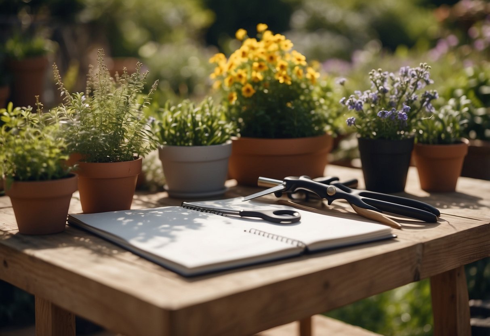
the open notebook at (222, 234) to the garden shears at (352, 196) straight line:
0.23 m
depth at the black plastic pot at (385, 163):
1.34 m
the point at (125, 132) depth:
1.20 m
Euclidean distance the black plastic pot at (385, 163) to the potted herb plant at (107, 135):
0.45 m
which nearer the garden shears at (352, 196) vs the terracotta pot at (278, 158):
The garden shears
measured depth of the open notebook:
1.06 m
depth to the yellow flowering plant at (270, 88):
1.43 m
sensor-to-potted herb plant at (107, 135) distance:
1.17 m
